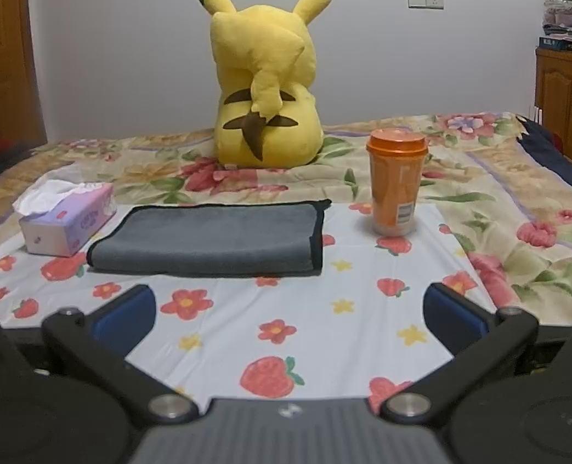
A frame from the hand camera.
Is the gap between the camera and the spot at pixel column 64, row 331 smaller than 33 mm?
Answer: No
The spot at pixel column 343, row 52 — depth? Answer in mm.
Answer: 1681 mm
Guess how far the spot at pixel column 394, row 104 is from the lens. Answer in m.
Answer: 1.780 m
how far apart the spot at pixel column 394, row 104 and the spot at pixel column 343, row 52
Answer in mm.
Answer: 342 mm
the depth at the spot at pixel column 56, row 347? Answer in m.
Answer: 0.077 m
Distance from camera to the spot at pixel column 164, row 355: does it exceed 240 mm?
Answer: Yes
